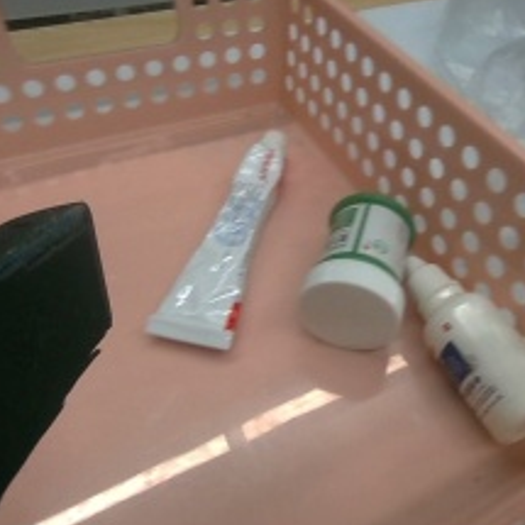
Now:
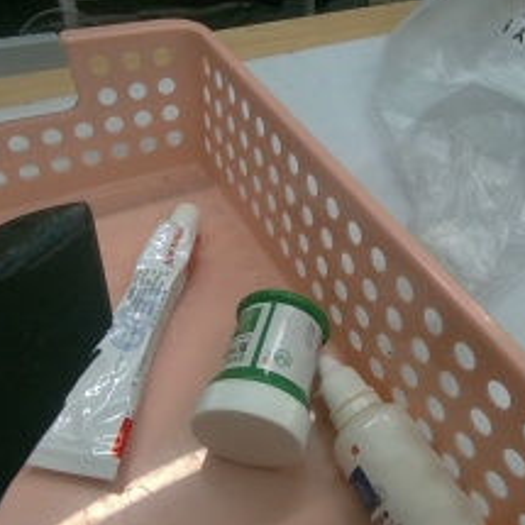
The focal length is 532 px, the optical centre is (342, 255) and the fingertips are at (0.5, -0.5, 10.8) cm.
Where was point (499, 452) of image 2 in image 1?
out of view
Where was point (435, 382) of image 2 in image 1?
[523, 269]
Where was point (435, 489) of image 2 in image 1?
[523, 358]
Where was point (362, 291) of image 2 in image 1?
[451, 194]
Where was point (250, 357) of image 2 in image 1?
[351, 244]
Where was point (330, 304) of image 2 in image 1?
[415, 212]
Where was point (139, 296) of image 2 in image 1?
[239, 203]
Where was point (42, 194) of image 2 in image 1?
[141, 123]
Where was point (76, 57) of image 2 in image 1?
out of view
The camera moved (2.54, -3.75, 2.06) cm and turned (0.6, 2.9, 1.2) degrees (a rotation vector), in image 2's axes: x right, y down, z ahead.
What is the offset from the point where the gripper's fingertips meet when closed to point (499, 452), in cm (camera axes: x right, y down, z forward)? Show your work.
In image 1: out of view, so can't triangulate
Estimated depth ~ 15.9 cm
Right of the camera = (x - centre x) * depth / focal length = (499 - 342) * 15.9 / 532 = 4.7 cm
Down from the camera = (y - centre y) * depth / focal length = (452 - 255) * 15.9 / 532 = 5.9 cm
Offset = (right, down, depth) - fingertips = (4.7, 5.9, 15.9) - (0.5, -0.5, 10.8) = (4.2, 6.4, 5.1) cm
Would closing now pinch that exact spot? no
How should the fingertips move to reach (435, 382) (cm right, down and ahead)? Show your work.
In image 1: (523, 269)
Lens distortion: small
With the camera's turn undone = (523, 269) rotated by (-0.6, -2.9, -1.2) degrees = (494, 271)
Shift in y = 271 - 382 = -111 px
Pixels from centre = 271 - 255 = 16 px
Depth = (focal length * move down - pixels from centre * move ahead) / shift = (532 * (-3.75) - 16 * 2.06) / (-111) = (-1995 - 32.96) / (-111) = -2027.96 / (-111) = 18.3 cm
Right of the camera = (x - centre x) * depth / focal length = (435 - 342) * 18.3 / 532 = 3.2 cm
Down from the camera = (y - centre y) * depth / focal length = (382 - 255) * 18.3 / 532 = 4.4 cm
Offset = (right, down, depth) - fingertips = (3.2, 4.4, 18.3) - (0.5, -0.5, 10.8) = (2.7, 4.9, 7.5) cm
Would closing now pinch that exact spot? no
